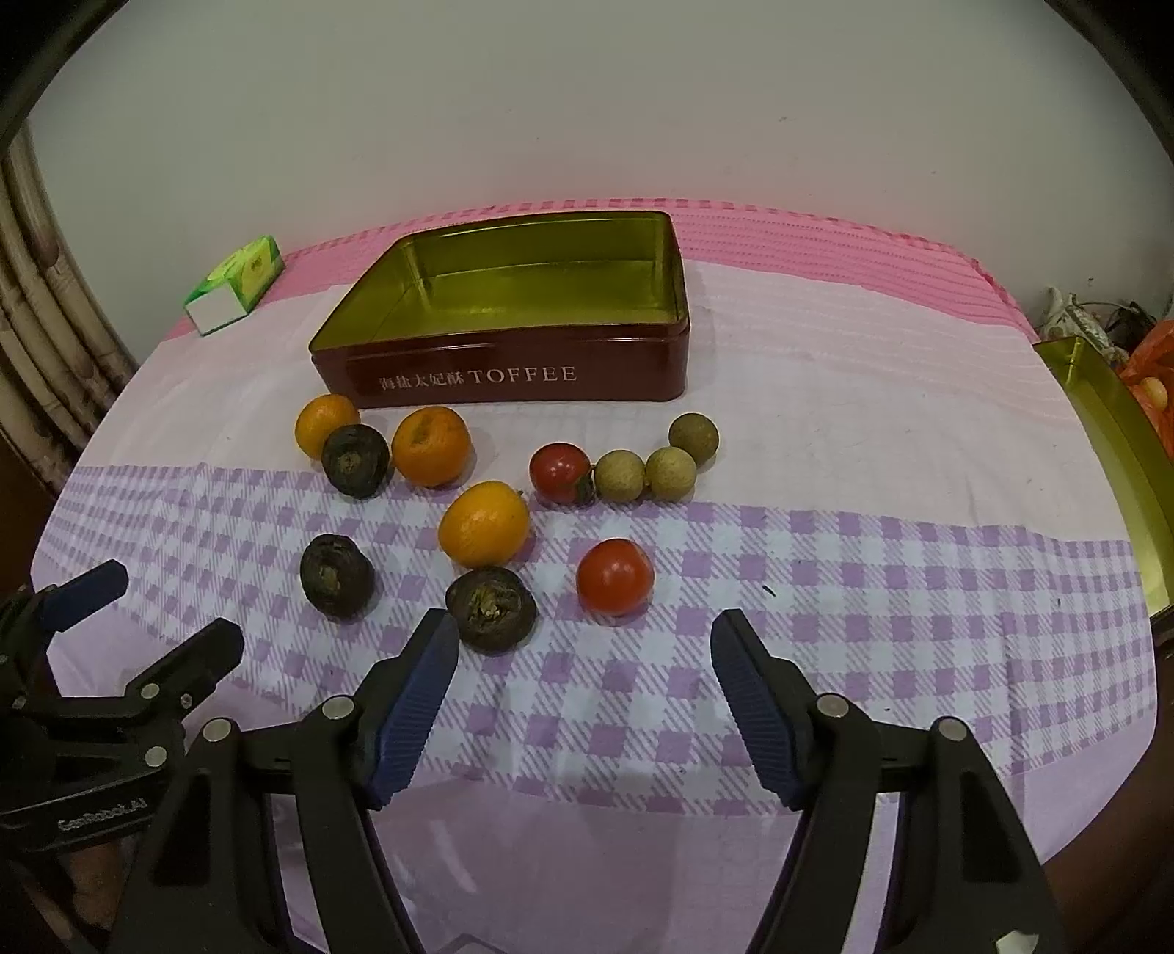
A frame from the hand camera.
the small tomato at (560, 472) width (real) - 0.028 m.
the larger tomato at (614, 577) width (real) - 0.030 m.
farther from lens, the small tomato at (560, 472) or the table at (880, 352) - The table.
